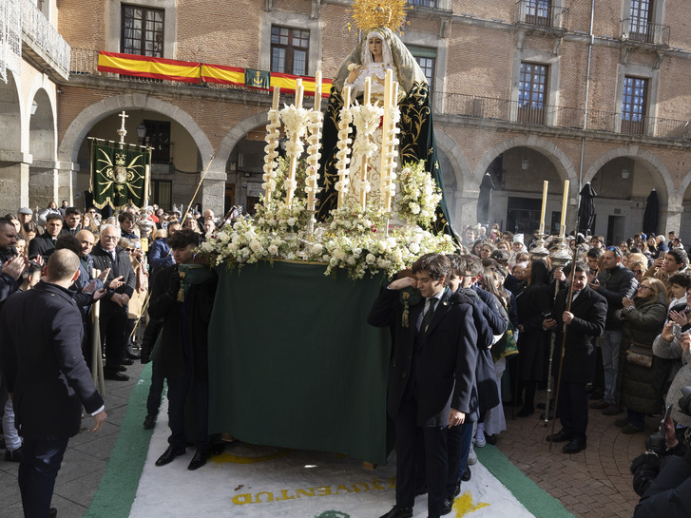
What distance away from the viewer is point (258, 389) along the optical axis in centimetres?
449

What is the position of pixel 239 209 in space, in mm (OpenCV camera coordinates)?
(-1541, -728, 7981)

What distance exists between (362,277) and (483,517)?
72.9 inches

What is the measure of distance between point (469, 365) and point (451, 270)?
62cm

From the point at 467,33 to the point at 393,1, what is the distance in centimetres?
1569

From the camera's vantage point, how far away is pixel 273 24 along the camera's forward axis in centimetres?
1803

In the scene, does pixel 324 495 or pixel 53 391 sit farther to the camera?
pixel 324 495

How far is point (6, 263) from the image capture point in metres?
4.43

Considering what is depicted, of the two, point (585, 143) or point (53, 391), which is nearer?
point (53, 391)

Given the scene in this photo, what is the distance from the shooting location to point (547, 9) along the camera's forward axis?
2049cm

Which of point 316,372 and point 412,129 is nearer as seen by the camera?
point 316,372

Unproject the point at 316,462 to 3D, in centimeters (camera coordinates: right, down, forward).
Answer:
(-24, 166, 463)

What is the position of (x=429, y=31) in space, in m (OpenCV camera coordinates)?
(3.01, -8.18, 19.33)

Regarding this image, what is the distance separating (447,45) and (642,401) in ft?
55.6

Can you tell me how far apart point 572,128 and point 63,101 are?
17697 mm

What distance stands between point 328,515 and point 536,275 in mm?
3595

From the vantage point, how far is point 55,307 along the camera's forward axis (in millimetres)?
3243

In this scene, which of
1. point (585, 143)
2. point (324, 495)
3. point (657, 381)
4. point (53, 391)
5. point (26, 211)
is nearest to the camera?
point (53, 391)

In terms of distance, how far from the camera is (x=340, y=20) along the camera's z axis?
1846cm

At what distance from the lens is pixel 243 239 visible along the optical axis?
14.6 ft

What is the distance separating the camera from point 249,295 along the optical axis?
4491 millimetres

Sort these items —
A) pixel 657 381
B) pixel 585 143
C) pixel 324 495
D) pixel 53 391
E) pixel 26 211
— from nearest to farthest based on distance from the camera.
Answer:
pixel 53 391 < pixel 324 495 < pixel 657 381 < pixel 26 211 < pixel 585 143

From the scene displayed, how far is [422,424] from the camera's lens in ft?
11.8
